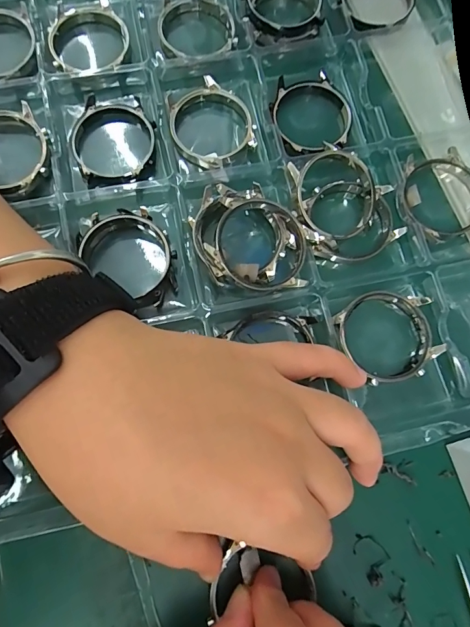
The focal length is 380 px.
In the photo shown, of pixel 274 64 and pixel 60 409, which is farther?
pixel 274 64

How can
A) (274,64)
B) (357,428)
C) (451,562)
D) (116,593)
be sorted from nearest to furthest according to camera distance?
(357,428) < (451,562) < (116,593) < (274,64)

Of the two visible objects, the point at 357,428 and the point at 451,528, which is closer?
the point at 357,428

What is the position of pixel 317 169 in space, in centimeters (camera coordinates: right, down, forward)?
(4.8, -8.4, 22.1)

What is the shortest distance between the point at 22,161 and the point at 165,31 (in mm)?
125

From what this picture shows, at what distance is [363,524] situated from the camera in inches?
7.33

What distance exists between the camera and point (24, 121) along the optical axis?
8.06 inches

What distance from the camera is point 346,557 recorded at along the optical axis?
0.598 ft

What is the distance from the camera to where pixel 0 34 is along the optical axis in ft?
0.732

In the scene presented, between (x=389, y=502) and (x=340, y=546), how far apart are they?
0.105 feet

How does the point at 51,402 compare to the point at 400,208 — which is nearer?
the point at 51,402

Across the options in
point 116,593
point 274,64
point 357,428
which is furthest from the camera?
point 274,64

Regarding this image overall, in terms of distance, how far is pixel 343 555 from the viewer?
18.3cm

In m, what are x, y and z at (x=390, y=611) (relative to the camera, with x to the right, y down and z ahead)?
(0.070, 0.135, 0.179)

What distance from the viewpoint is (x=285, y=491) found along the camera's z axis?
11.8 centimetres

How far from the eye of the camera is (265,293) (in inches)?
7.33

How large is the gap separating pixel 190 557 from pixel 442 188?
228mm

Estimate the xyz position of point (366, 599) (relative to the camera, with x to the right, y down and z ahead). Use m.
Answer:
(0.060, 0.131, 0.180)

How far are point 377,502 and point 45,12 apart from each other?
1.090 ft

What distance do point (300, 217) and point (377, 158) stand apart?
0.065m

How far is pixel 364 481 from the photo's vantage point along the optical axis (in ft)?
0.579

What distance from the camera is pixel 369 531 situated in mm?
186
